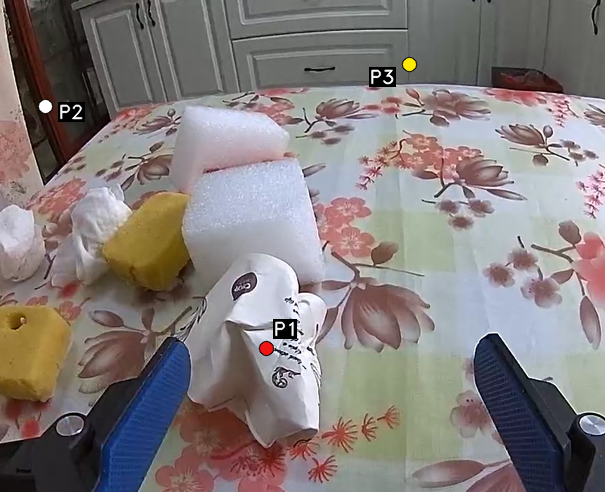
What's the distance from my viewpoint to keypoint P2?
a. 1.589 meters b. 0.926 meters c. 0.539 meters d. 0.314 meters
a. 1.589 meters
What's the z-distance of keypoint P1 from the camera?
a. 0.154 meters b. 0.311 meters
a. 0.154 meters
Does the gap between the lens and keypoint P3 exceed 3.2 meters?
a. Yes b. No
b. No
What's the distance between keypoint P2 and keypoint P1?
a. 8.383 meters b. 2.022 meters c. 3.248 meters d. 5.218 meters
b. 2.022 meters
